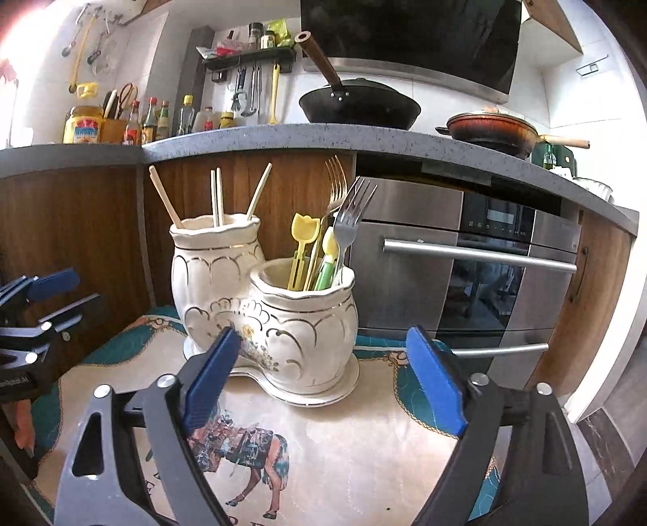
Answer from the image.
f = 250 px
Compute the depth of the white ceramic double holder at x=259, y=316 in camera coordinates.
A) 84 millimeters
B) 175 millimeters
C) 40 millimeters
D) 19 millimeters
B)
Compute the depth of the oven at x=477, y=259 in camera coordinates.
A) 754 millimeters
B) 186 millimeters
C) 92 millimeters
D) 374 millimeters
D)
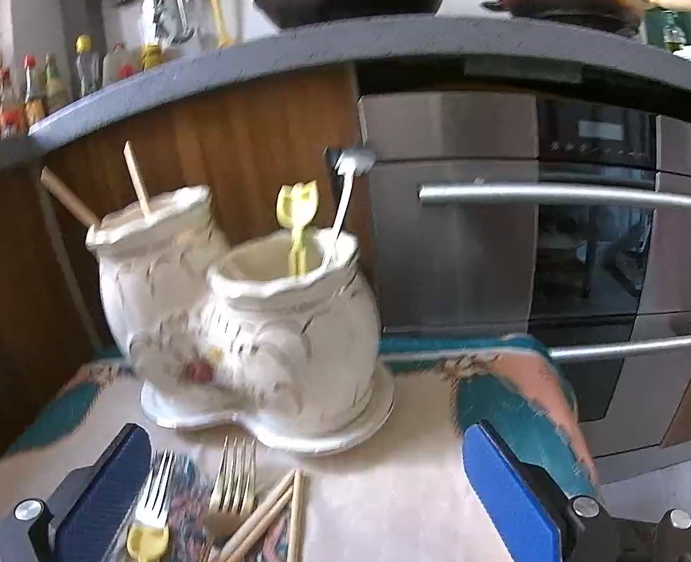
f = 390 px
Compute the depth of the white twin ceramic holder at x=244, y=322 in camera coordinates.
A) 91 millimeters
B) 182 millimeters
B)
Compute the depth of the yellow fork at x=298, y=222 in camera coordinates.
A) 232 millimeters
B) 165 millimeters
A)
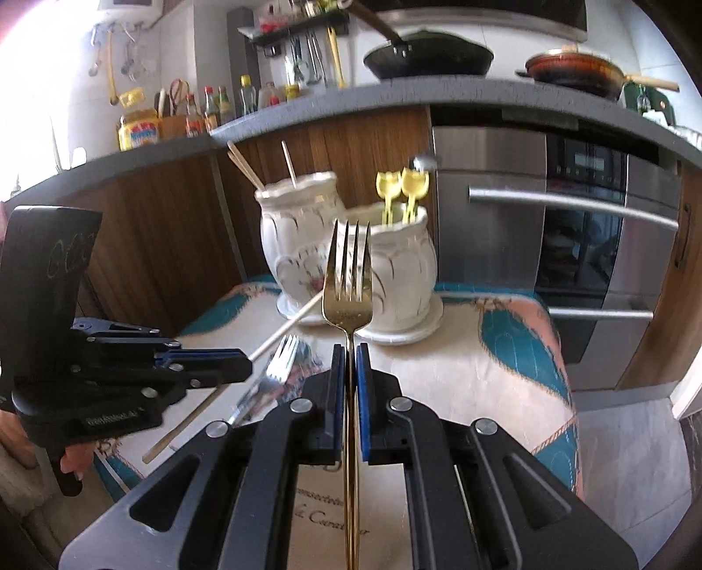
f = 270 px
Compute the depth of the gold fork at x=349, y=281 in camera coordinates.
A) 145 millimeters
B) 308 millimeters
A)
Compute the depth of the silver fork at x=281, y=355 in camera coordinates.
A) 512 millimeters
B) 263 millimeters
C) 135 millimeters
B)
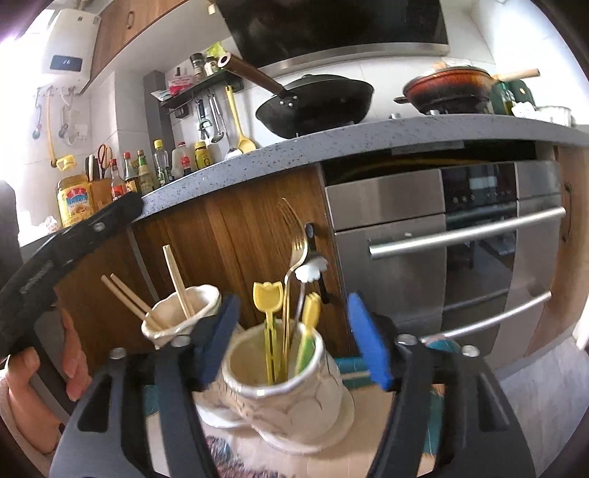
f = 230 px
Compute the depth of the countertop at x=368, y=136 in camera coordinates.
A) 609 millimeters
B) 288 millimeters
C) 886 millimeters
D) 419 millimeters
B)
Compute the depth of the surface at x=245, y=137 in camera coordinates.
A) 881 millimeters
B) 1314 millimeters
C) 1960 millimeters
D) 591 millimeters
A)
